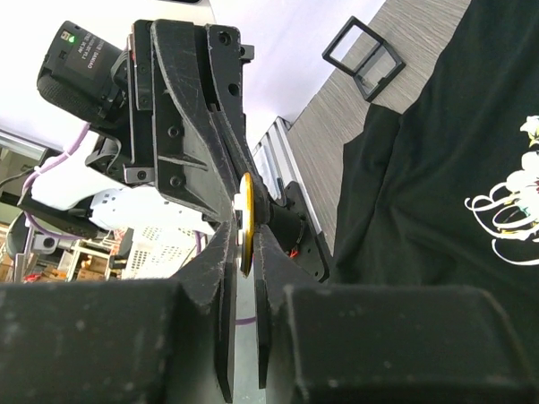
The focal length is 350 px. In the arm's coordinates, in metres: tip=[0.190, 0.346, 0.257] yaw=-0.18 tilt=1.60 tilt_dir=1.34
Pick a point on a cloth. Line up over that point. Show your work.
Cloth: pixel (418, 166)
Going straight down, the gripper lands at: (525, 344)
Offset right in the image ≈ -0.011 m
Offset up in the image ≈ 0.189 m
Image right, in the arm's axes = (cos(yaw), sin(yaw)) = (cos(-0.18), sin(-0.18)) = (0.984, -0.179)
Image up, in the arm's axes = (-sin(yaw), cos(yaw)) = (0.179, 0.984)
Move = offset right × image right + offset up × image up = -0.011 × (0.984, -0.179) + 0.189 × (0.179, 0.984) = (0.023, 0.188) m
Goal = tip + move = (0.190, 0.346) + (0.023, 0.188) = (0.213, 0.534) m
Length of the move = √(0.023² + 0.188²) = 0.189 m
Lined up before moving (within 0.02 m)? 0.189 ≥ 0.02, so no
